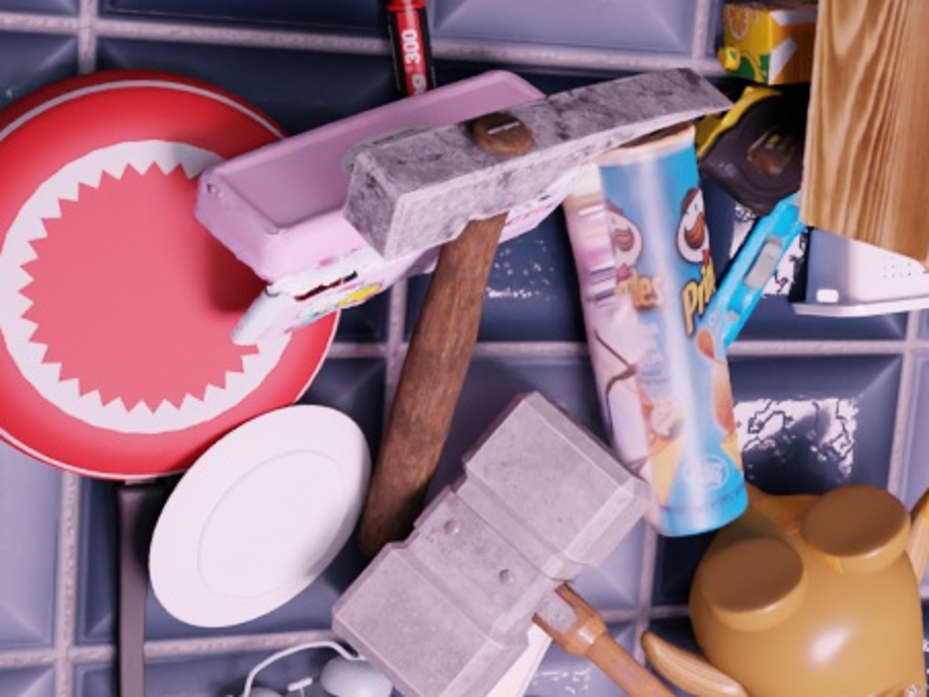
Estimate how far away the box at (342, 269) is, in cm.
95.9
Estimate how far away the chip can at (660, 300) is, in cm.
106.4
